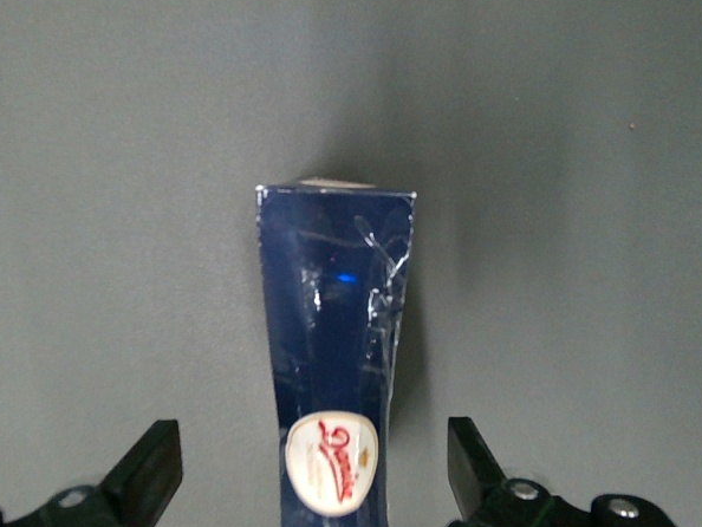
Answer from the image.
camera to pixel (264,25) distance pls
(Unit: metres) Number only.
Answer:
0.219
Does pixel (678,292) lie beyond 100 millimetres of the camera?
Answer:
Yes.
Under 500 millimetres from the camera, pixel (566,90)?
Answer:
Yes.
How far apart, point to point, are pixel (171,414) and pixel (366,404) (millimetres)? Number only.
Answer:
154
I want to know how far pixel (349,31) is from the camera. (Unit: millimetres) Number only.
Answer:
221
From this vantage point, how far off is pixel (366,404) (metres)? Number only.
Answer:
0.145
